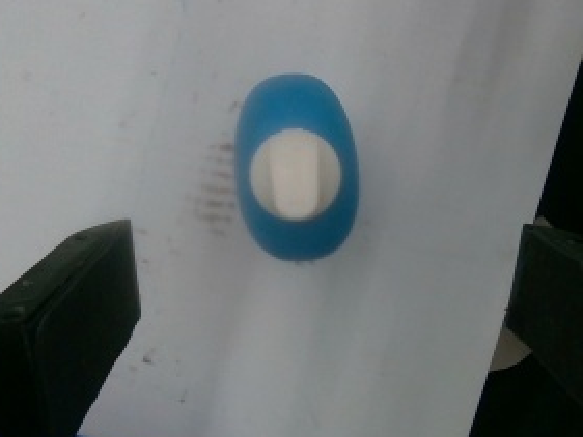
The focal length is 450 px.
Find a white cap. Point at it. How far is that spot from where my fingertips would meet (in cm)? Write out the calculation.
Where the fingertips would meet: pixel (314, 241), depth ≈ 11.4 cm
White cap: pixel (295, 164), depth ≈ 15.5 cm
Ahead = object depth − fingertip depth = 15.5 − 11.4 = 4.1 cm
Right of the fingertips ≈ -0.3 cm
Down from the fingertips ≈ -2.4 cm
Straight-line distance = √(ahead² + right² + down²) = √(4.1² + (-0.3)² + (-2.4)²) = 4.8 cm
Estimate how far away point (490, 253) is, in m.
0.34
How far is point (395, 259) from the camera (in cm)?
34.6
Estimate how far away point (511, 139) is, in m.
0.34
